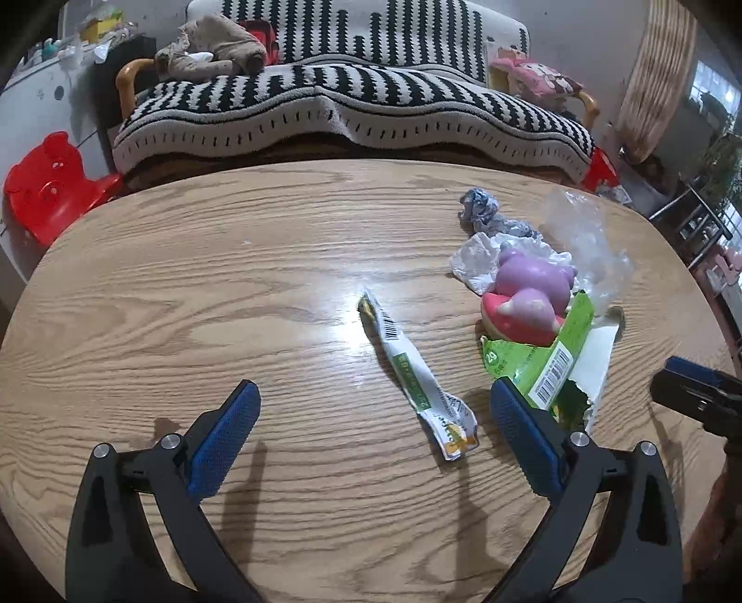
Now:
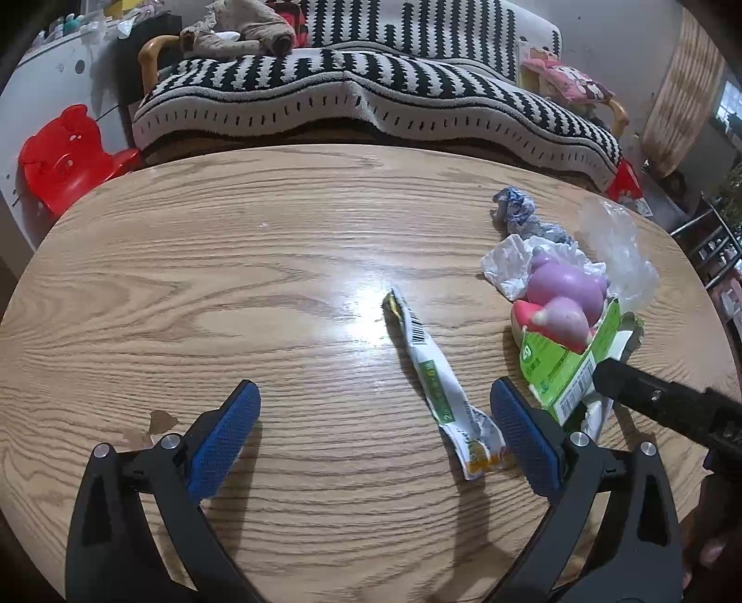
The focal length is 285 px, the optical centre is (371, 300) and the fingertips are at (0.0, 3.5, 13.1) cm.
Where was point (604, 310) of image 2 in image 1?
[571, 297]
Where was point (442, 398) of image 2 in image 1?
[417, 387]
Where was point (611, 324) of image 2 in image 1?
[582, 311]
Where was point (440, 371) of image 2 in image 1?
[413, 363]
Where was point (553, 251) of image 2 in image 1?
[518, 245]
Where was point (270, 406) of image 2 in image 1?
[262, 405]
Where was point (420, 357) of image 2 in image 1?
[394, 351]
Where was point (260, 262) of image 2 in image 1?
[245, 277]
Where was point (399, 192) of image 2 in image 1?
[371, 203]
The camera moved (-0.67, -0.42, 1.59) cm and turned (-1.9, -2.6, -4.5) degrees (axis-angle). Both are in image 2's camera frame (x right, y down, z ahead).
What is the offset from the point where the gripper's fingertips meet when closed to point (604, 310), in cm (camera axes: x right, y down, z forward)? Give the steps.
Match in image 1: (571, 297)
Lens distortion: too large to triangulate
Depth by eye: about 13.5 cm
Right of the camera: about 14.6 cm
Down from the camera: about 0.6 cm
Offset = (right, down, depth) - fingertips = (14.6, 0.6, 13.5) - (0.0, 3.5, 13.1) = (14.6, -2.9, 0.4) cm
Between the fingers? no
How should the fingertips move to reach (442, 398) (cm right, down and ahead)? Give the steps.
Match in image 1: (417, 387)
Lens distortion: too large to triangulate
Depth by eye: about 12.9 cm
Right of the camera: about 3.4 cm
Down from the camera: about 4.7 cm
Offset = (right, down, depth) - fingertips = (3.4, 4.7, 12.9) - (0.0, 3.5, 13.1) = (3.4, 1.2, -0.2) cm
Between the fingers? maybe
